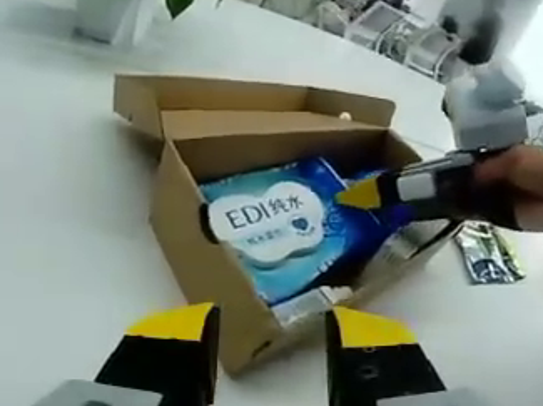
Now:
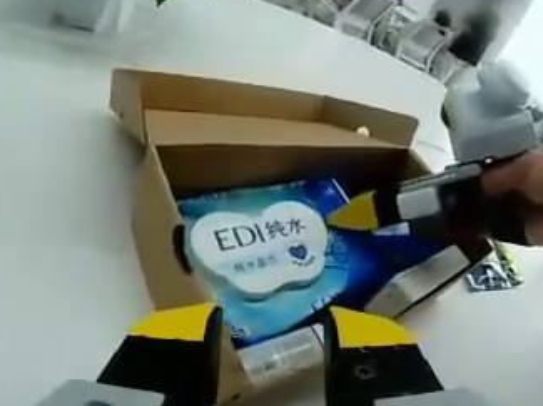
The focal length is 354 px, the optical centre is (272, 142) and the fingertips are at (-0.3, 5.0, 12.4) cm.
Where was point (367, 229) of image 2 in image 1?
[370, 208]
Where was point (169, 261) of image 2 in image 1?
[195, 236]
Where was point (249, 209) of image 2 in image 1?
[254, 190]
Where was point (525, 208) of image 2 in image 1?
[515, 194]
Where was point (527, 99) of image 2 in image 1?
[521, 94]
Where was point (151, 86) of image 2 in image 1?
[163, 88]
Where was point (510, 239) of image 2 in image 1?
[502, 223]
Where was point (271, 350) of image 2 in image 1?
[288, 310]
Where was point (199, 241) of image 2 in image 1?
[215, 221]
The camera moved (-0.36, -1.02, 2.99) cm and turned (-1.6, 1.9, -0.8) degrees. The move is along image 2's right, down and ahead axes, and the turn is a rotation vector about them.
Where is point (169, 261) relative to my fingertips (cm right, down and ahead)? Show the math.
Same point in image 1: (195, 236)
Lens distortion: too large to triangulate
Depth by eye ≈ 18.9 cm
Right of the camera ≈ -5.9 cm
Down from the camera ≈ 6.8 cm
From the fingertips = (right, down, depth) - fingertips = (-5.9, 6.8, 18.9) - (-0.3, 5.0, 12.4) = (-5.6, 1.8, 6.5) cm
Between the fingers? no
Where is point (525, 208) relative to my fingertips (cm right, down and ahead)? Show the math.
Same point in image 1: (515, 194)
Lens distortion: too large to triangulate
Depth by eye ≈ 20.7 cm
Right of the camera ≈ 18.5 cm
Down from the camera ≈ 4.8 cm
From the fingertips = (right, down, depth) - fingertips = (18.5, 4.8, 20.7) - (-0.3, 5.0, 12.4) = (18.8, -0.2, 8.3) cm
Between the fingers? no
